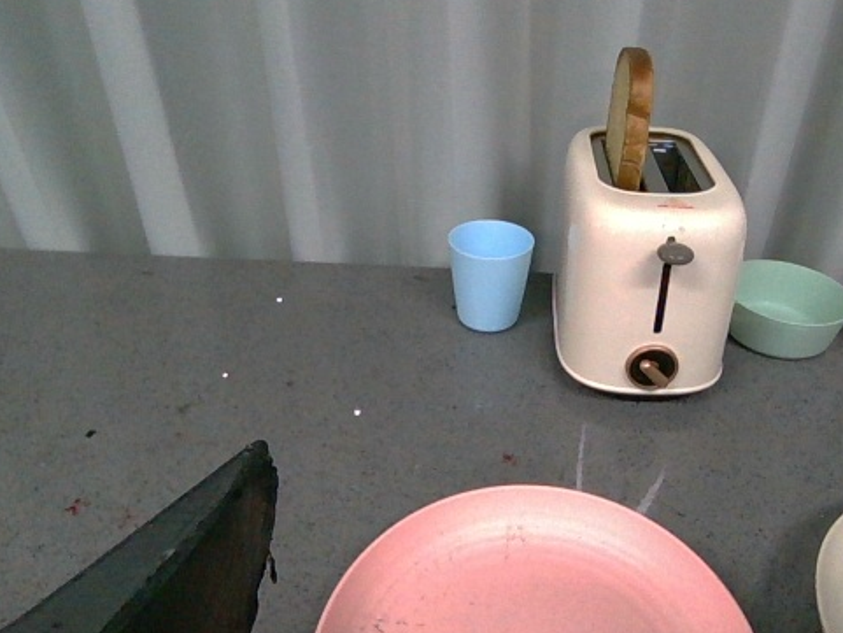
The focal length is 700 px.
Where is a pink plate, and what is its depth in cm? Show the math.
Pixel: (512, 607)
Edges: (325, 608), (738, 608)
Apparent size = 738 - 325 = 413 px
Real size ≈ 22.1 cm
Depth = focal length × real size / apparent size = 700 × 22.1 / 413 = 37.5 cm
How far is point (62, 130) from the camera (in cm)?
70.3
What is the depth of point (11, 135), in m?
0.673
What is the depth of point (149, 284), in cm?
70.4
